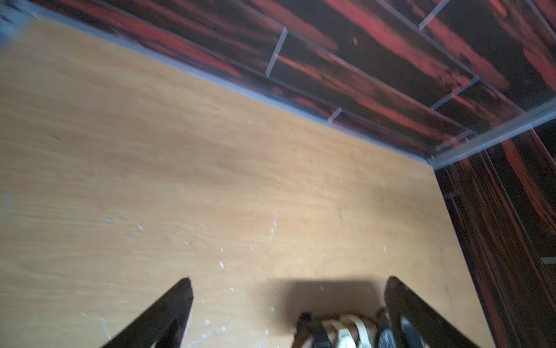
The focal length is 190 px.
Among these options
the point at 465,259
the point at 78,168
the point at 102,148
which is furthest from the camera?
the point at 465,259

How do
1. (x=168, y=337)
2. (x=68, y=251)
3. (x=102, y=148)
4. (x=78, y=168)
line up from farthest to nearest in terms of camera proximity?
(x=102, y=148) > (x=78, y=168) > (x=68, y=251) > (x=168, y=337)

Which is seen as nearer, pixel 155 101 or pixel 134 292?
pixel 134 292

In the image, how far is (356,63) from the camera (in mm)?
431

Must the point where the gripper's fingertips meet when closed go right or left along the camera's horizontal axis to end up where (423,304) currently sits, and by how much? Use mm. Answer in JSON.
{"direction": "right", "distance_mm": 51}

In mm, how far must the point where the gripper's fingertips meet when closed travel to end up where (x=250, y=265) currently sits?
259

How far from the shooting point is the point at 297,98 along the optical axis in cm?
51.0

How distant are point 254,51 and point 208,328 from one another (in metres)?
0.46

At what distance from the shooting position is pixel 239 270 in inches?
12.60

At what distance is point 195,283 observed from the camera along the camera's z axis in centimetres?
28.7

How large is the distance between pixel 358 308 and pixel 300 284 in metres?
0.14

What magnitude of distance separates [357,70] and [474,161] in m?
0.56

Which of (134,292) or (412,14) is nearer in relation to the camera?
(134,292)

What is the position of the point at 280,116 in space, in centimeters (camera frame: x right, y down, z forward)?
(-1.0, -14.5, 50.2)

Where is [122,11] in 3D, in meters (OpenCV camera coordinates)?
(-0.281, -0.265, 0.336)

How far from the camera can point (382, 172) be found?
0.60m

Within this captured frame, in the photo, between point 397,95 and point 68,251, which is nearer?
point 68,251

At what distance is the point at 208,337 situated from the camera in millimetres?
271

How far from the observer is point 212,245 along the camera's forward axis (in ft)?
1.04

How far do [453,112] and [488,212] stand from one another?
321 millimetres

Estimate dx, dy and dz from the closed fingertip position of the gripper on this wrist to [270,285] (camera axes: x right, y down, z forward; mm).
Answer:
(-25, 124, 237)

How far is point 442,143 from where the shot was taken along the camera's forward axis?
70.4cm

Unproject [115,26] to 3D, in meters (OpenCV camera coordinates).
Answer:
(-0.308, -0.255, 0.354)

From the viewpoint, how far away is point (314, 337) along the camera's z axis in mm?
251

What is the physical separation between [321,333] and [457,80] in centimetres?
59.7

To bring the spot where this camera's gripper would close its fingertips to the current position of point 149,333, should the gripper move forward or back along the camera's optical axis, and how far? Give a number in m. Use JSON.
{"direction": "back", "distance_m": 0.022}

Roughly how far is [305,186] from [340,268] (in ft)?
0.58
